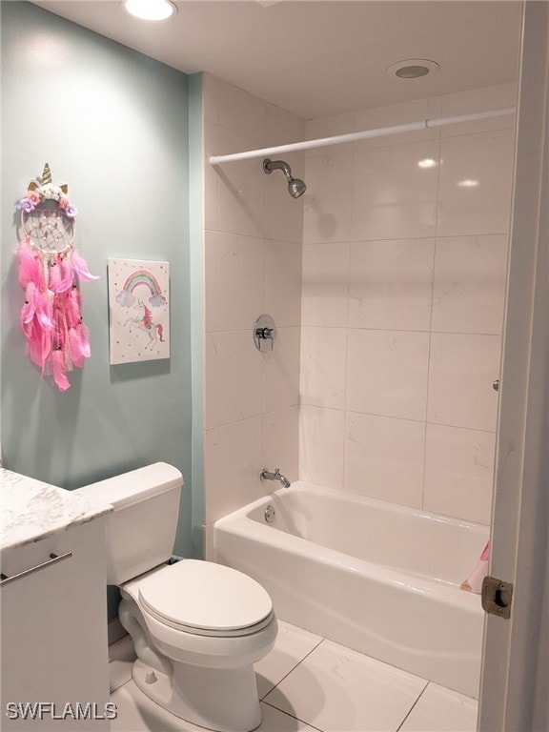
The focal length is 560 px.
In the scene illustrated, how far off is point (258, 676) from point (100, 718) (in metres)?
0.80

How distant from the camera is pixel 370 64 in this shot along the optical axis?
7.06 feet

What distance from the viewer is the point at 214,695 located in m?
1.87

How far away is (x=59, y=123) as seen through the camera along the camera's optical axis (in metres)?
1.85

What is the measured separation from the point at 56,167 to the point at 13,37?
1.24 ft

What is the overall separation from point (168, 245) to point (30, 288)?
27.0 inches

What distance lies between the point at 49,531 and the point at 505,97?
93.5 inches

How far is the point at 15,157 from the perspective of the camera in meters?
1.73

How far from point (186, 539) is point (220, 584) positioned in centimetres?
62

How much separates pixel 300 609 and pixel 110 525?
3.03ft

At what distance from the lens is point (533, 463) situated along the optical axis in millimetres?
774

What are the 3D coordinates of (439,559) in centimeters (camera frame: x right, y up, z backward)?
(77, -90, -261)

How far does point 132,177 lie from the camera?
6.97 feet

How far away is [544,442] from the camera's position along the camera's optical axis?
770 mm

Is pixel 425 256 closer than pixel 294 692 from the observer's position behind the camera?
No

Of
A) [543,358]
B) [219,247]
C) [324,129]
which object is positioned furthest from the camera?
[324,129]

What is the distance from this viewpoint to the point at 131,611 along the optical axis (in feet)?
6.92

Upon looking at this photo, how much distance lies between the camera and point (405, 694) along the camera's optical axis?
6.62 feet

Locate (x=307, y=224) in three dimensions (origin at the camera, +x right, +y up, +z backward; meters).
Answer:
(0.17, 0.75, -2.96)

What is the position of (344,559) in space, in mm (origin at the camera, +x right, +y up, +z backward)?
(282, -776, -2244)

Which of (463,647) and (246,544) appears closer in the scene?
(463,647)

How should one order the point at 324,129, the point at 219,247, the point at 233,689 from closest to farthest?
the point at 233,689, the point at 219,247, the point at 324,129

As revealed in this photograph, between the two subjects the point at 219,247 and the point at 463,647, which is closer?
the point at 463,647
